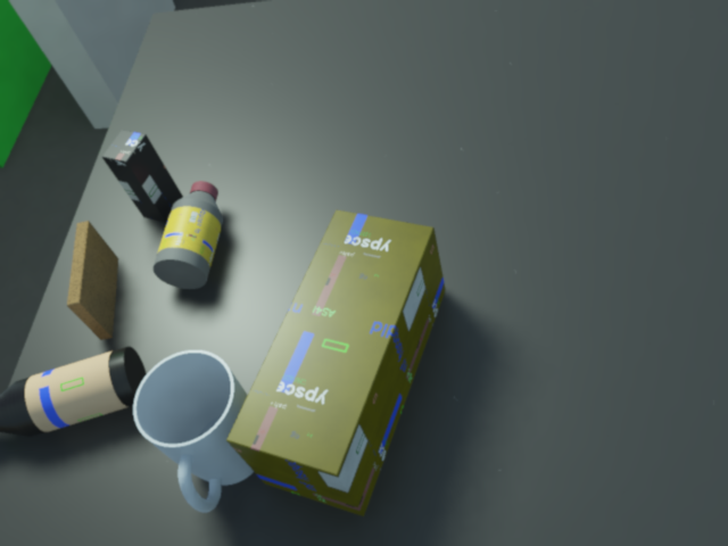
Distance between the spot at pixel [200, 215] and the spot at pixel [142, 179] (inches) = 3.1
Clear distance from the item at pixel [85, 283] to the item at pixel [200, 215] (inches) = 2.2
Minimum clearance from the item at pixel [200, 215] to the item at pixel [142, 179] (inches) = 1.0
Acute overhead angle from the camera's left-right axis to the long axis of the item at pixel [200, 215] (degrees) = 83
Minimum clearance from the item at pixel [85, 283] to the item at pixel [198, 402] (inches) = 5.9
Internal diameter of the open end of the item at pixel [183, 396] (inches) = 3.1
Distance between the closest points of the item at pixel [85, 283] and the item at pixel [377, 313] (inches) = 8.8
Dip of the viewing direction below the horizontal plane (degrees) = 54
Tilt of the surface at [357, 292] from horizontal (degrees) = 0
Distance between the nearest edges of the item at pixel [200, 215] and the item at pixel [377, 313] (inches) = 5.6
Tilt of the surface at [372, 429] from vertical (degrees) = 0
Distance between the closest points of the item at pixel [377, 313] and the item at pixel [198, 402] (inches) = 0.2
